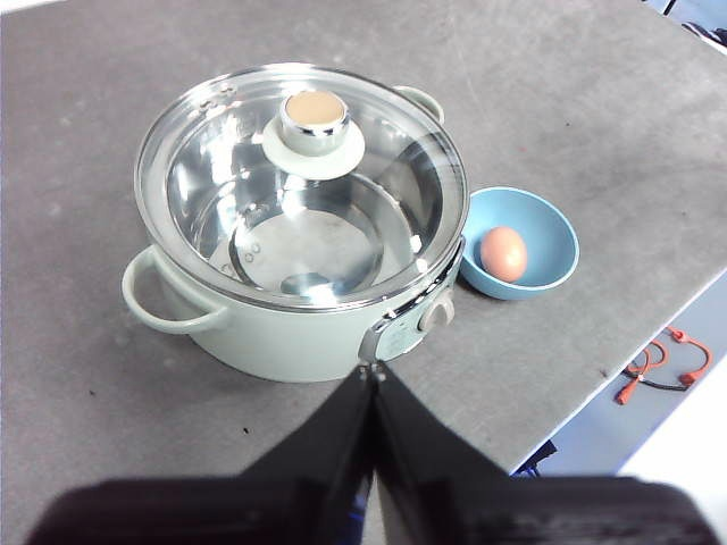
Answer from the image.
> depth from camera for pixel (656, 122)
That's 0.685 meters.
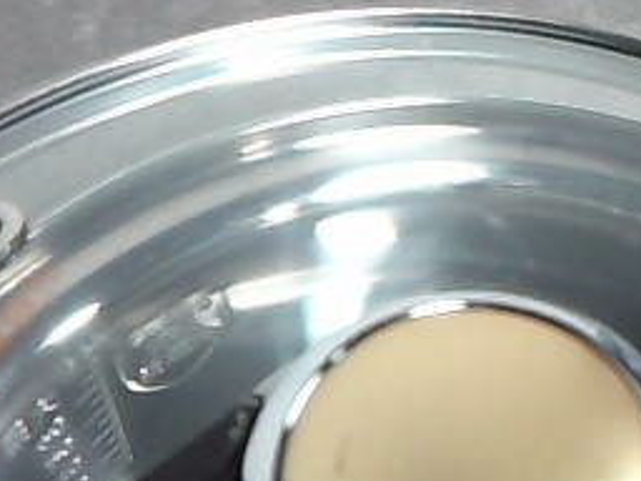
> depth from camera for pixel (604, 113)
That's 0.173 meters.
